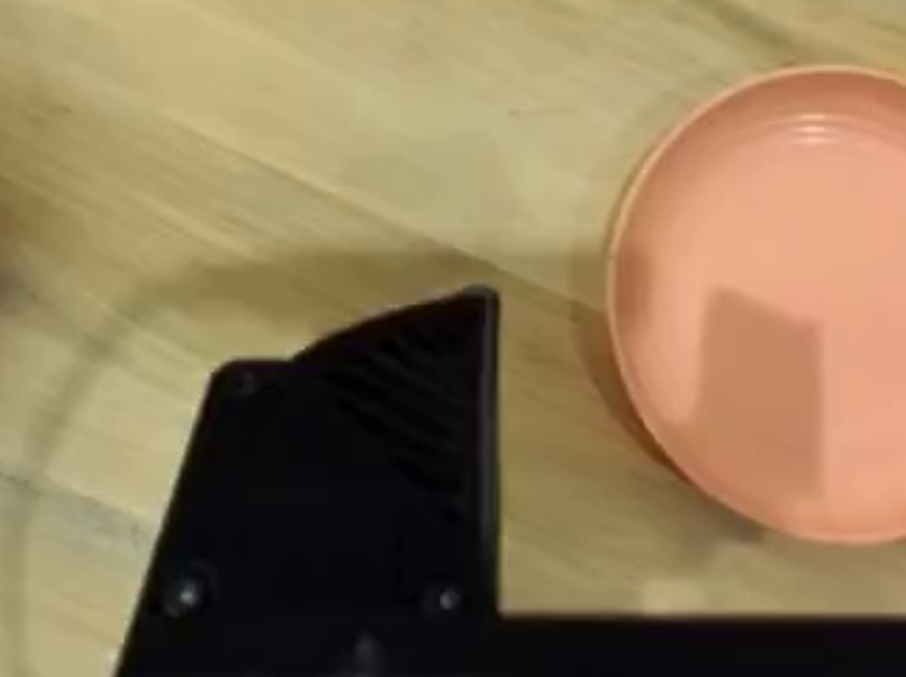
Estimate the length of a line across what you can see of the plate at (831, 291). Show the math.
Physical span ≈ 17.7 cm
Opposite edges: (759, 520), (895, 81)
Apparent span = √((895 − 759)² + (520 − 81)²) = 460 px
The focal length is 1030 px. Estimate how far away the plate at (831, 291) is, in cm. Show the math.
Distance = focal length × physical span ÷ apparent span = 1030 × 17.7 ÷ 460 = 39.6 cm
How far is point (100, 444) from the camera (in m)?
0.376
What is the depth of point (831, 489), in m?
0.394
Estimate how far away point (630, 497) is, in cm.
38.8
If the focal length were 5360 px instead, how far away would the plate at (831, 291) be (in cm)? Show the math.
Distance = focal length × physical span ÷ apparent span = 5360 × 17.7 ÷ 460 = 206.2 cm
